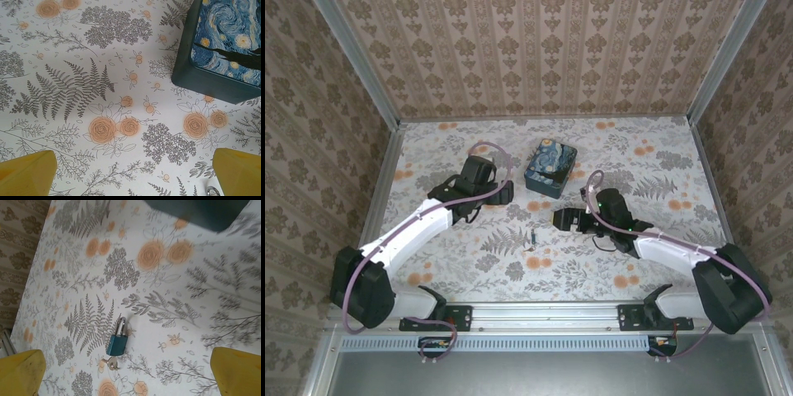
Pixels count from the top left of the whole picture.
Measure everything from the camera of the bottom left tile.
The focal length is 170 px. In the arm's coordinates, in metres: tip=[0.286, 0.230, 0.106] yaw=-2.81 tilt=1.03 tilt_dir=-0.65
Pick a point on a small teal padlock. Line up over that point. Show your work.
Small teal padlock: pixel (117, 340)
Spot straight below the gripper: (194, 354)
Offset right in the image ≈ -0.086 m
Offset up in the image ≈ 0.018 m
Image right, in the arm's axes = (cos(yaw), sin(yaw)) = (cos(-2.81), sin(-2.81)) = (-0.946, -0.326)
Image up, in the arm's axes = (-sin(yaw), cos(yaw)) = (0.326, -0.946)
Move = offset right × image right + offset up × image up = -0.086 × (-0.946, -0.326) + 0.018 × (0.326, -0.946) = (0.087, 0.011) m
Goal = tip + move = (0.286, 0.230) + (0.087, 0.011) = (0.373, 0.241) m
Length of the move = √(0.087² + 0.011²) = 0.088 m
Lined up already (within 0.02 m)? 0.088 ≥ 0.02, so no
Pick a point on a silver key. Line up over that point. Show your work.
Silver key: pixel (112, 362)
Spot straight below the gripper: (194, 354)
Offset right in the image ≈ -0.101 m
Offset up in the image ≈ -0.008 m
Image right, in the arm's axes = (cos(yaw), sin(yaw)) = (cos(-2.81), sin(-2.81)) = (-0.946, -0.326)
Image up, in the arm's axes = (-sin(yaw), cos(yaw)) = (0.326, -0.946)
Move = offset right × image right + offset up × image up = -0.101 × (-0.946, -0.326) + (-0.008) × (0.326, -0.946) = (0.093, 0.040) m
Goal = tip + move = (0.286, 0.230) + (0.093, 0.040) = (0.379, 0.270) m
Length of the move = √(0.093² + 0.040²) = 0.101 m
Lined up already (within 0.02 m)? 0.101 ≥ 0.02, so no
